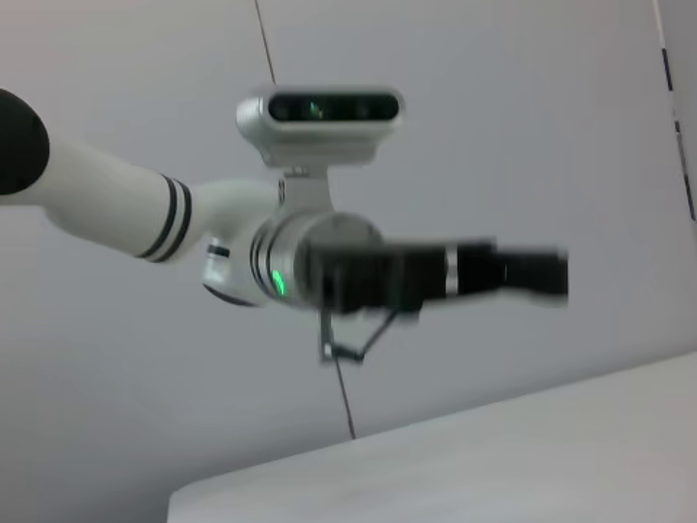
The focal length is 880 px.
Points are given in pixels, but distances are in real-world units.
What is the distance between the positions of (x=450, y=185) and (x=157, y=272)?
310 millimetres

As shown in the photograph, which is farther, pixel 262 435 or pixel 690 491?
pixel 262 435

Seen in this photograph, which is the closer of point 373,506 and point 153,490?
point 373,506

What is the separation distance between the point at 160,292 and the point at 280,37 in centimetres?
27.6

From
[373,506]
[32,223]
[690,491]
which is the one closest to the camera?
[690,491]

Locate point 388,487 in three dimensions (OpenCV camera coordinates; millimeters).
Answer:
(33, 187, 726)

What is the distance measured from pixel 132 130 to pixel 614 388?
0.532 m

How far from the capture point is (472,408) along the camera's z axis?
3.014 ft

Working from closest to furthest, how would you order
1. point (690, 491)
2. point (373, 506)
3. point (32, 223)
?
point (690, 491)
point (373, 506)
point (32, 223)

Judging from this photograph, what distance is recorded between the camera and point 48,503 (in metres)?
0.851

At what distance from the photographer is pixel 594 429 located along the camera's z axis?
766 millimetres

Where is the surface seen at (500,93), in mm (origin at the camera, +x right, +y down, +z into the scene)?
(156, -172, 915)

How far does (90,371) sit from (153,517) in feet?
0.524

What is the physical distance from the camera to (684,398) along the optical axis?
2.620ft

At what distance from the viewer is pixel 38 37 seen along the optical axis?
820mm

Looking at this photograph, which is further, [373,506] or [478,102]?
[478,102]

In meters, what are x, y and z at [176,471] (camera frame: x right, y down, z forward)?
(-0.172, 0.210, 0.870)

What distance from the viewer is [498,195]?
36.22 inches

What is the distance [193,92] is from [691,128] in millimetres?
517

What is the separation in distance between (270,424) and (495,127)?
38.3 centimetres

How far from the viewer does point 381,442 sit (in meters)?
0.855

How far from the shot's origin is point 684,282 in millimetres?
955

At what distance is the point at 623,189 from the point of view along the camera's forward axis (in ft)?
3.097
